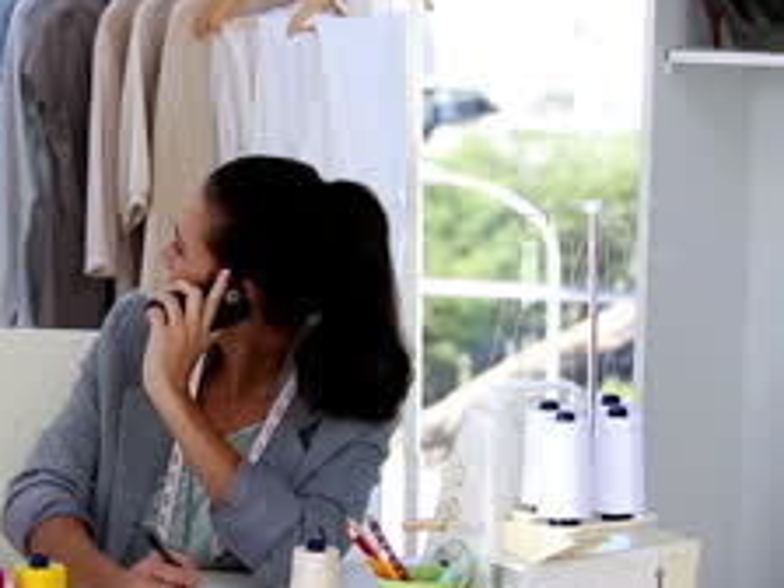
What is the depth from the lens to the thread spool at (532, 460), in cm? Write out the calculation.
Opposite edges: (547, 397), (521, 505)
Real size across the view: about 10.8 cm
Apparent size = sqrt((547 - 521)^2 + (505 - 397)^2) = 111 px
Focal length: about 2990 px
Distance = focal length * real size / apparent size = 2990 * 10.8 / 111 = 290.9 cm
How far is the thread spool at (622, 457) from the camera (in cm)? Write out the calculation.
Opposite edges: (614, 394), (617, 518)
Real size across the view: about 12.1 cm
Apparent size = sqrt((617 - 614)^2 + (518 - 394)^2) = 124 px
Distance = focal length * real size / apparent size = 2990 * 12.1 / 124 = 291.8 cm
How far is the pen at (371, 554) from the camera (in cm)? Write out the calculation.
Opposite edges: (351, 521), (392, 580)
Real size across the view: about 7.1 cm
Apparent size = sqrt((392 - 351)^2 + (580 - 521)^2) = 72 px
Distance = focal length * real size / apparent size = 2990 * 7.1 / 72 = 294.8 cm
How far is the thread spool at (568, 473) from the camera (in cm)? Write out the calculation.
Opposite edges: (564, 409), (564, 524)
Real size across the view: about 11.2 cm
Apparent size = 524 - 409 = 115 px
Distance = focal length * real size / apparent size = 2990 * 11.2 / 115 = 291.2 cm
